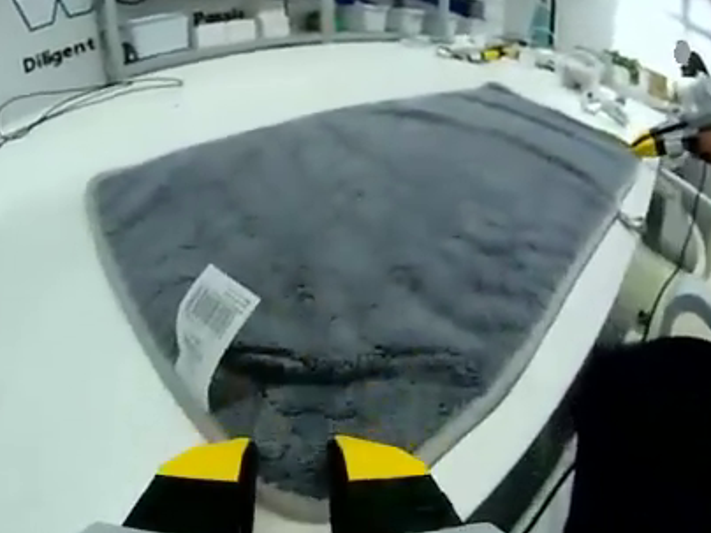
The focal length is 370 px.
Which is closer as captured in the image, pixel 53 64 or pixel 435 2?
pixel 53 64

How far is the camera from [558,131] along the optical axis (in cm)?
47.2

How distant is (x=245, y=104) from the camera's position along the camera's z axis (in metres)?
0.49

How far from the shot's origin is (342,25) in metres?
2.81

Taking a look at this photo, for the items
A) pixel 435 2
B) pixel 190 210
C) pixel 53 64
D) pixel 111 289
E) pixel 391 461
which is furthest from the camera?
pixel 435 2

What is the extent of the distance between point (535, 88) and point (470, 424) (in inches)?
37.88

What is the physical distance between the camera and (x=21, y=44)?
133.3cm

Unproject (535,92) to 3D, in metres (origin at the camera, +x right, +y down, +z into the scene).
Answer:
(0.455, -0.417, 0.766)

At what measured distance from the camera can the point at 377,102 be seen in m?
0.47

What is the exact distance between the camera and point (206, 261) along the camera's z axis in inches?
7.85

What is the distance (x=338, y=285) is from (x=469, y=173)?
0.19 m

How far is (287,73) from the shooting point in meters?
0.70

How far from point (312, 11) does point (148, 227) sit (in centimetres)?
333.2

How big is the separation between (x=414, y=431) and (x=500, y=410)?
0.04 metres

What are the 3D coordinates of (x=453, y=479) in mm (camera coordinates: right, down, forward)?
(39, 77, 118)

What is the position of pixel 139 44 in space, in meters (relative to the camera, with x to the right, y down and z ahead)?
(-1.253, -1.402, 1.725)

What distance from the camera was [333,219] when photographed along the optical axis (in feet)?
0.78

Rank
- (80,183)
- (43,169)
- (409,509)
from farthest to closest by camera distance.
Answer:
(43,169)
(80,183)
(409,509)

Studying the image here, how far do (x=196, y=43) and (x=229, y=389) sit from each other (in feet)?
8.60

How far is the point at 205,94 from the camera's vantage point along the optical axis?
1.853 ft

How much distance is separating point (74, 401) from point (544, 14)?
245.2cm

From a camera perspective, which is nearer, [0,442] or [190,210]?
[0,442]

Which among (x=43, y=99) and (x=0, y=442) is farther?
(x=43, y=99)
